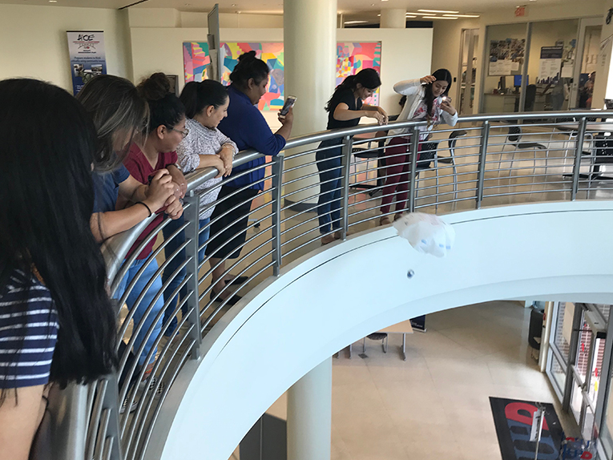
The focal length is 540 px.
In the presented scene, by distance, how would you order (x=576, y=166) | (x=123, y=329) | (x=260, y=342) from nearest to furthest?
1. (x=123, y=329)
2. (x=260, y=342)
3. (x=576, y=166)

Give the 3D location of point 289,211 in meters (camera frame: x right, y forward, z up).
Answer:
(-0.18, 5.69, 0.20)

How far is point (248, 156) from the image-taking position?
2896 millimetres

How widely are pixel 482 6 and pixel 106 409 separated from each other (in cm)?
1519

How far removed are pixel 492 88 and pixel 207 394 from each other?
639 inches

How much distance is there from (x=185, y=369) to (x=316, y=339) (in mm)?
1832

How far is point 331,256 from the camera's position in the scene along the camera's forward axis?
14.0 ft

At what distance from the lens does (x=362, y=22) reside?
1931 cm

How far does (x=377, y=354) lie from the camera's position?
1235cm

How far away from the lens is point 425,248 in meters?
4.71

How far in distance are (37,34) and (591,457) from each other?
15069 millimetres

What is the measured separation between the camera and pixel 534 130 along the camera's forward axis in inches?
527

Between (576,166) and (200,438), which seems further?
(576,166)

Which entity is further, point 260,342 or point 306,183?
point 306,183

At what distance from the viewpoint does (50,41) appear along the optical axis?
13.5m

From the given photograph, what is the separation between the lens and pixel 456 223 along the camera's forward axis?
5063 millimetres

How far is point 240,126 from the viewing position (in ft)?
11.3

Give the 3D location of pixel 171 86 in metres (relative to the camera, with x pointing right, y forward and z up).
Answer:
(-0.67, 2.68, 0.71)

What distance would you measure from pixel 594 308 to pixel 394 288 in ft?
22.5

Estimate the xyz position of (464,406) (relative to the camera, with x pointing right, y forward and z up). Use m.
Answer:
(3.10, 10.62, -3.47)

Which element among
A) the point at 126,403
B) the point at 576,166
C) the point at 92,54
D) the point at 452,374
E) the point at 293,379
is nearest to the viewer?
the point at 126,403

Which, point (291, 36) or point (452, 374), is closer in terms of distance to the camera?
point (291, 36)

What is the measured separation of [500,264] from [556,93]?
38.3 ft
